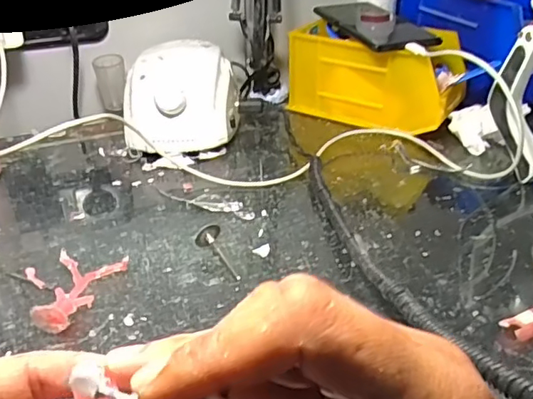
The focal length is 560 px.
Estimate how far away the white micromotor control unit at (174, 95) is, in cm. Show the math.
Edges: (123, 95), (238, 95)
True span ≈ 11.3 cm
Span in pixels = 238 − 123 = 115 px
Distance = focal length × true span ÷ span in pixels = 560 × 11.3 ÷ 115 = 55.0 cm
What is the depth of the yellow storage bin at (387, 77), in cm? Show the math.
Edges: (288, 51), (465, 95)
True span ≈ 19.6 cm
Span in pixels = √((465 − 288)² + (95 − 51)²) = 182 px
Distance = focal length × true span ÷ span in pixels = 560 × 19.6 ÷ 182 = 60.3 cm
